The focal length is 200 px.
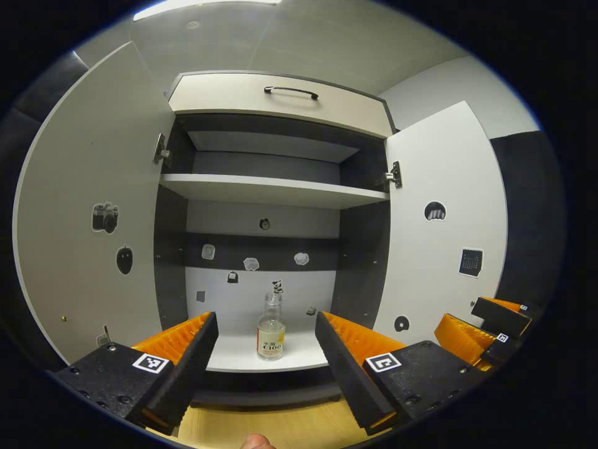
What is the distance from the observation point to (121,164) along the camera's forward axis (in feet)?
0.52

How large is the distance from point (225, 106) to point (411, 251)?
0.47m

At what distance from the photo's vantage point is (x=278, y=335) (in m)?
0.37

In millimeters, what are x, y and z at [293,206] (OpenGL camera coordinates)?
(-17, 64, -613)

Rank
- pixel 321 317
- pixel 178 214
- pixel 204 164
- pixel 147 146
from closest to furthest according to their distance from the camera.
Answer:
pixel 321 317, pixel 147 146, pixel 178 214, pixel 204 164

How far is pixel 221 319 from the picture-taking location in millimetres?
539

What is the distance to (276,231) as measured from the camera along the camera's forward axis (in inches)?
23.48

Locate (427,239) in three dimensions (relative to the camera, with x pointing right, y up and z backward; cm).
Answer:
(22.8, -2.8, -29.8)

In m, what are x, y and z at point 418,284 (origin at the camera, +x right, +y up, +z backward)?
(0.219, -0.118, -0.297)

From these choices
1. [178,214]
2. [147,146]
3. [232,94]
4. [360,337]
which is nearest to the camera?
[360,337]

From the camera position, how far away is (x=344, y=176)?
631 mm

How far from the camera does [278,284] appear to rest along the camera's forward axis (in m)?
0.59

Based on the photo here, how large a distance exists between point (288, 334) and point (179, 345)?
0.52 meters

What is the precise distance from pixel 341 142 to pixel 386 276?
0.37 metres

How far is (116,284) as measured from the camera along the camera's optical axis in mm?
153

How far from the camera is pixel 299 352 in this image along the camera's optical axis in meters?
0.40

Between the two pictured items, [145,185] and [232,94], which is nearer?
[145,185]

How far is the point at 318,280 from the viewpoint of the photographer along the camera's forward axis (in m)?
0.63

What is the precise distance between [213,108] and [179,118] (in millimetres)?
81

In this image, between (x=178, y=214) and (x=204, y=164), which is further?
(x=204, y=164)

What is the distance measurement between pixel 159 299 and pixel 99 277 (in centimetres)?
20.8

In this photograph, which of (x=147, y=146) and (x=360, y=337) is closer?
(x=360, y=337)

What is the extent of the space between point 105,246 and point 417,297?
0.47 m
